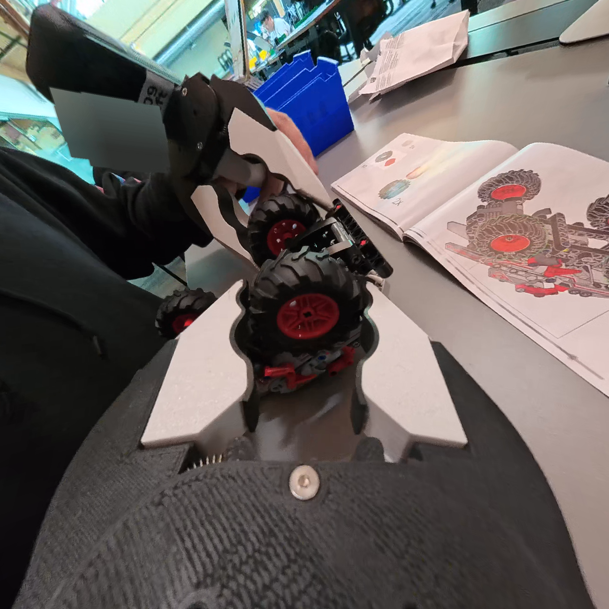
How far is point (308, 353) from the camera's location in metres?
0.137

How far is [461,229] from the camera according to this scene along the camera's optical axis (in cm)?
20.7

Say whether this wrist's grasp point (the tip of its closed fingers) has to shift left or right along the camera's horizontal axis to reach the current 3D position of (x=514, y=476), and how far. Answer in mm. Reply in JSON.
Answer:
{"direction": "right", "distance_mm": 44}

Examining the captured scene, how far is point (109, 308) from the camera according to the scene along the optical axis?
0.817 feet

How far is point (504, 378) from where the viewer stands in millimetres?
148

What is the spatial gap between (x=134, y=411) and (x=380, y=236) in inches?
10.45

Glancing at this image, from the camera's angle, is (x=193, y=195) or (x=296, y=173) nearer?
(x=296, y=173)

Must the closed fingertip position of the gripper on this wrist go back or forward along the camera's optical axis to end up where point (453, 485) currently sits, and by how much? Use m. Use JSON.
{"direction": "back", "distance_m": 0.100}

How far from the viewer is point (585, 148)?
0.677 ft

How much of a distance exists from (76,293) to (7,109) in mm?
5735

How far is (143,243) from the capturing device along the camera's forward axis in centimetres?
39.7

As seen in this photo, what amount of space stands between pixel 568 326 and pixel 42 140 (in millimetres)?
6398

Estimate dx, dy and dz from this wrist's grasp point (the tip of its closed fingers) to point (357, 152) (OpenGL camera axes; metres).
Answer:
(0.088, 0.240, -0.274)

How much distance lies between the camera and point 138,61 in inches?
6.50

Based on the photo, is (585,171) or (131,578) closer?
(131,578)

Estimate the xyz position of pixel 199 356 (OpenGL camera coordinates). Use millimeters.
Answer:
(-34, -17, -83)

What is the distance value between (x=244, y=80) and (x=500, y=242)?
130.1 centimetres

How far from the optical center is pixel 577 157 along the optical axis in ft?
0.621

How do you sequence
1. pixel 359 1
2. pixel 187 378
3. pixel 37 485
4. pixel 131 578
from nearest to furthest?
pixel 131 578 → pixel 187 378 → pixel 37 485 → pixel 359 1

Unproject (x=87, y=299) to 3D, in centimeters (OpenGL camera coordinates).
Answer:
(-20.2, 0.5, -23.7)

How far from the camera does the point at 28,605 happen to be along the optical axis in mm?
39

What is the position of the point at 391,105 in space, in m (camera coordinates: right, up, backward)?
(0.157, 0.360, -0.462)

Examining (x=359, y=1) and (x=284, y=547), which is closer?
(x=284, y=547)

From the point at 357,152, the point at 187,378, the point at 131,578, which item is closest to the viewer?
the point at 131,578

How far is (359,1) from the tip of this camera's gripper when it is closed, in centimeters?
391.0

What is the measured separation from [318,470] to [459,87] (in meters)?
0.520

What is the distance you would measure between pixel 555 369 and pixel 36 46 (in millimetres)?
320
